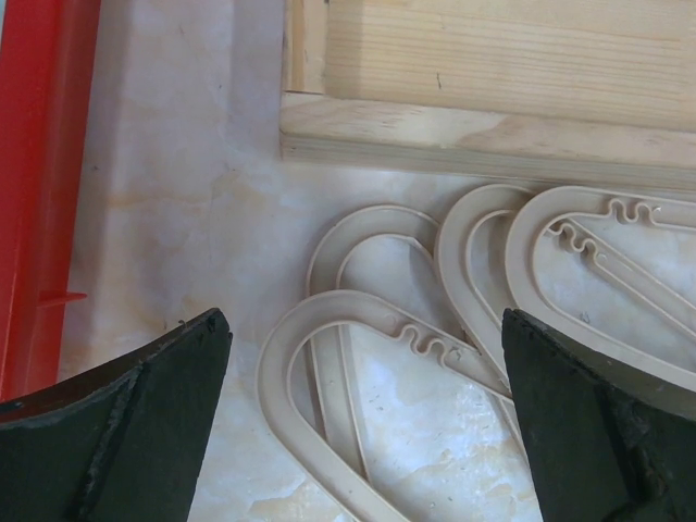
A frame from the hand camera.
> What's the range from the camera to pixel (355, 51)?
It's 8.8 inches away.
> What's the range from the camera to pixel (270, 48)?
It's 8.7 inches away.
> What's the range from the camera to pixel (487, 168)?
It's 8.5 inches away.
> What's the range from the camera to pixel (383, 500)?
It's 8.5 inches away.
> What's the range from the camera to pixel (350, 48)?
It's 8.8 inches away.
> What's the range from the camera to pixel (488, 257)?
It's 9.2 inches away.
